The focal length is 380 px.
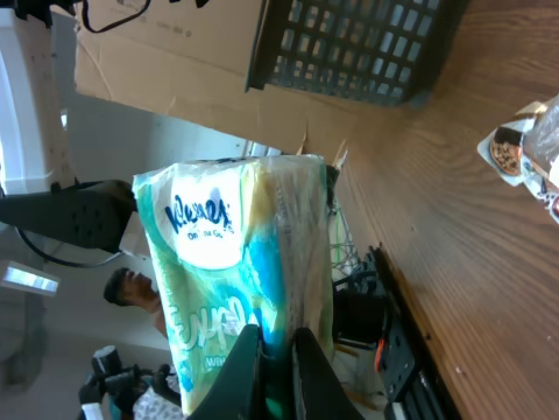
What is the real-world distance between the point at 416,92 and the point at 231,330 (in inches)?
22.59

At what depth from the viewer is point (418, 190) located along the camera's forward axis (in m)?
0.545

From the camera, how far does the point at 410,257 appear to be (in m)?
0.518

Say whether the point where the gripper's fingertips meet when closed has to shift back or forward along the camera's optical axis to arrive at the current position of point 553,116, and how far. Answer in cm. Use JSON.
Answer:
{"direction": "forward", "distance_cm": 17.8}

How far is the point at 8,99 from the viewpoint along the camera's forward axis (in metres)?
0.387

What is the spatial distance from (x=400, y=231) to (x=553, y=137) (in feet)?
1.014

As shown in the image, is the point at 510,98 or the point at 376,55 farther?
the point at 376,55

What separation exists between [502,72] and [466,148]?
92 mm

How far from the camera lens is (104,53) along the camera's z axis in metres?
0.907

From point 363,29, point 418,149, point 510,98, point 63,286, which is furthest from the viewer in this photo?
point 63,286

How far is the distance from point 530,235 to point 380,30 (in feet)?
1.158

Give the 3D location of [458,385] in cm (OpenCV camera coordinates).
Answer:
(17.1, 16.8, 35.5)

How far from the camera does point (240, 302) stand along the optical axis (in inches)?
4.01

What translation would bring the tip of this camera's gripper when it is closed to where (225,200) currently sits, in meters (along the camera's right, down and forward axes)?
(-0.016, -0.037, 0.003)

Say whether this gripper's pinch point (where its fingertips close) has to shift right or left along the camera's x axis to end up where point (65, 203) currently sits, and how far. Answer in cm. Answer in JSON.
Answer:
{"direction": "left", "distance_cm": 22.9}

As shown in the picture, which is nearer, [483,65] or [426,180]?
[483,65]

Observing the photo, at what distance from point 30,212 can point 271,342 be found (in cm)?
40.8

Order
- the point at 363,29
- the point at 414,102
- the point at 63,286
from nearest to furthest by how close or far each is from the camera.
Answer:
the point at 363,29
the point at 414,102
the point at 63,286

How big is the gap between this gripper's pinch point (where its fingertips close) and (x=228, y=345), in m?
0.023

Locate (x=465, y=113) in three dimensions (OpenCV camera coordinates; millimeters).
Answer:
(238, -123, 476)

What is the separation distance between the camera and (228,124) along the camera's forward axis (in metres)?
0.969

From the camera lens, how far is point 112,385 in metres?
1.164

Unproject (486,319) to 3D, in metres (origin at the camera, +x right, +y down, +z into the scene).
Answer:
(0.193, 0.101, 0.345)

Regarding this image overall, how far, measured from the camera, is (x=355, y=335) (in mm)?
499

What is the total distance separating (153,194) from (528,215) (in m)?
0.338

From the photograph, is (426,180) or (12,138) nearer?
(12,138)

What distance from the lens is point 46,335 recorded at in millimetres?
4527
